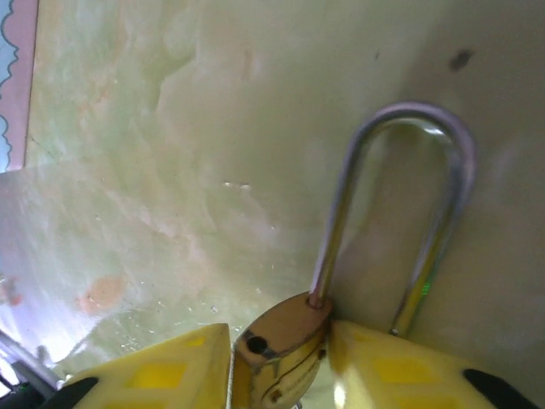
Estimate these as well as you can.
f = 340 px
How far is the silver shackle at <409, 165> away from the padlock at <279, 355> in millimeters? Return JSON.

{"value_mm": 51}

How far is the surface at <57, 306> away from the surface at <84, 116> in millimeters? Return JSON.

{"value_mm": 192}

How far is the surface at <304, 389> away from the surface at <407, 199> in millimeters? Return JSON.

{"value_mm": 59}

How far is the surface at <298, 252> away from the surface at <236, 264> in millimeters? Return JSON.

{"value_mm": 27}

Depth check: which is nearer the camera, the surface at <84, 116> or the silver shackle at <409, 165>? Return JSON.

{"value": "silver shackle at <409, 165>"}

